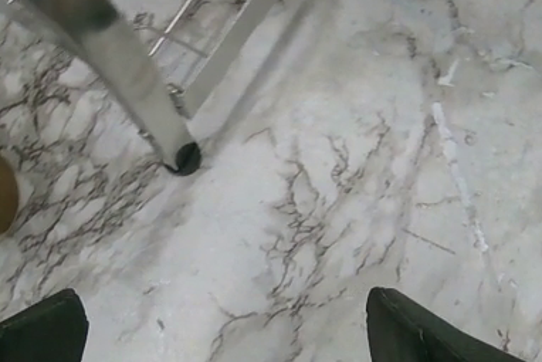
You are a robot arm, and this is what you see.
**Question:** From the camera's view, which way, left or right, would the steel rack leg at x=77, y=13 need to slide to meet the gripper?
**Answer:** Right

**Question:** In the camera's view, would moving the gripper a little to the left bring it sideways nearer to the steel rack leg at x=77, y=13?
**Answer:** Yes

